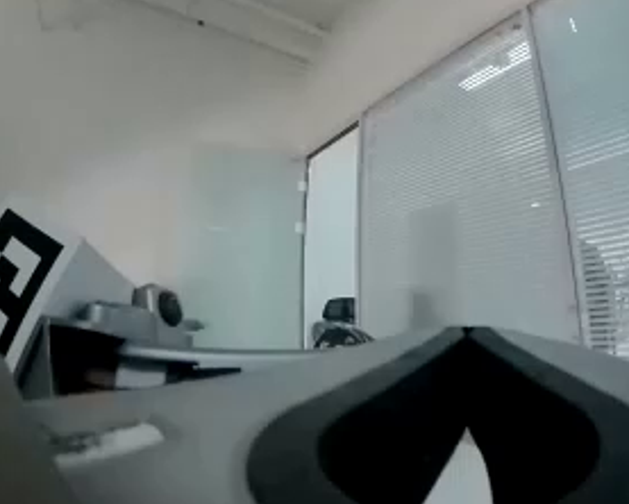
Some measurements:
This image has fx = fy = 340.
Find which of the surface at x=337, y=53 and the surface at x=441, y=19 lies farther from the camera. The surface at x=337, y=53 is deeper.
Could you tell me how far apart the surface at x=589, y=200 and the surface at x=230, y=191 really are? About 2.32 m.
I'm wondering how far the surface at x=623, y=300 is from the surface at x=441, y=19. 1.48 m
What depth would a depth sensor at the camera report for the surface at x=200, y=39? Its depth is about 2.62 m.
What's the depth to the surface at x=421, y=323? I'd estimate 1.43 m.
